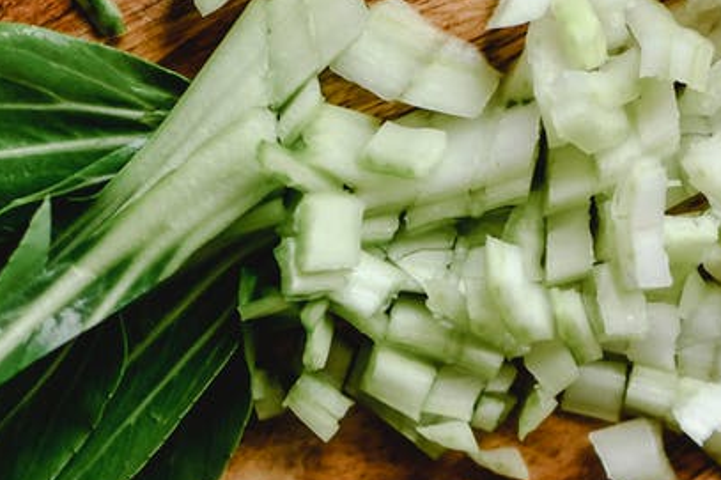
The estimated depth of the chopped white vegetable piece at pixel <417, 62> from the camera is three hundred four millimetres.
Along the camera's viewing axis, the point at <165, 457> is three hundred three millimetres out.
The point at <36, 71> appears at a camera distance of two hundred ninety-two millimetres.
